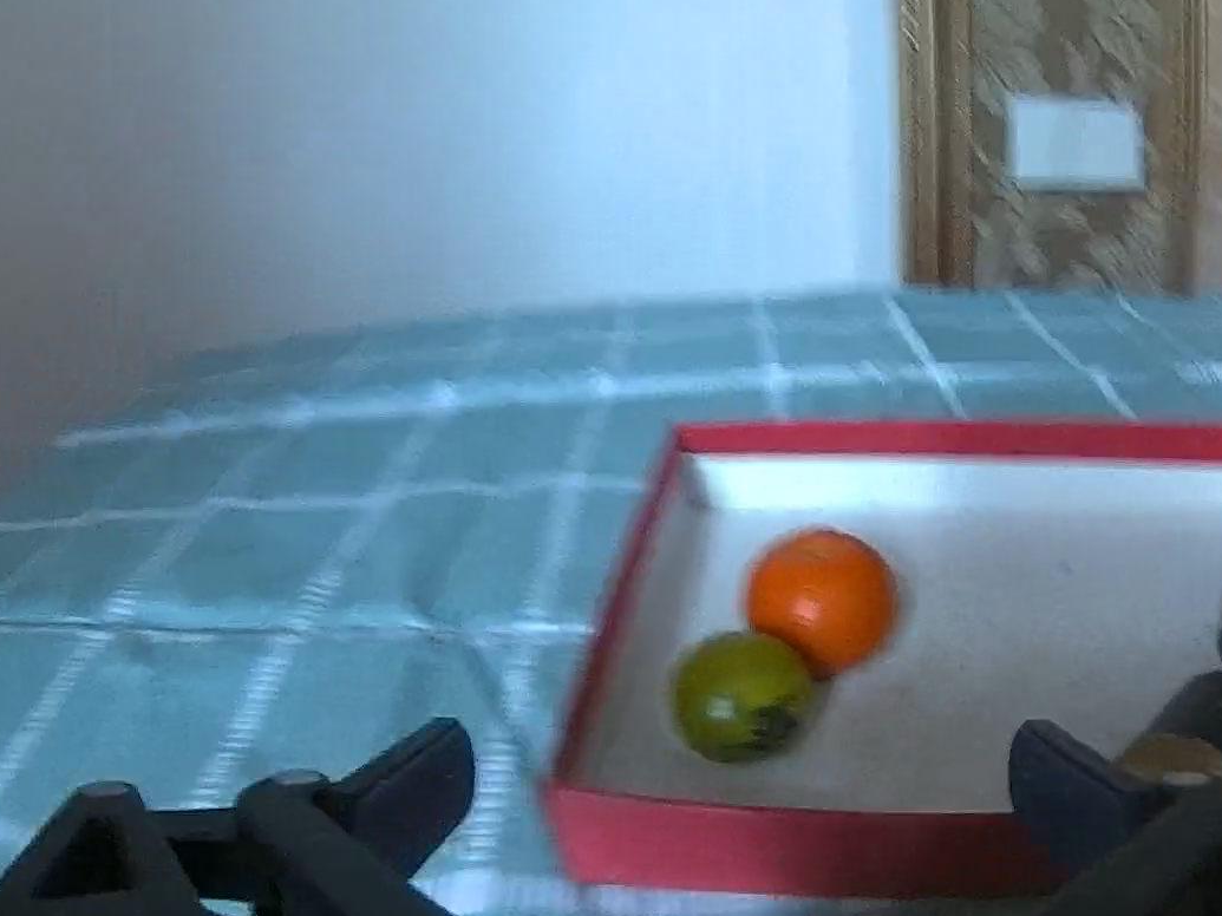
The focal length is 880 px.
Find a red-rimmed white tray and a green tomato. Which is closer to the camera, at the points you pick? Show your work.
Red-rimmed white tray: pixel (803, 845), depth ≈ 17.3 cm
Green tomato: pixel (740, 695), depth ≈ 20.7 cm
Depths: 17.3 < 20.7
Closer to the camera: red-rimmed white tray
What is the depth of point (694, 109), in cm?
80.0
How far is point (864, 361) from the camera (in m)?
0.494
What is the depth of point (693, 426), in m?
0.336
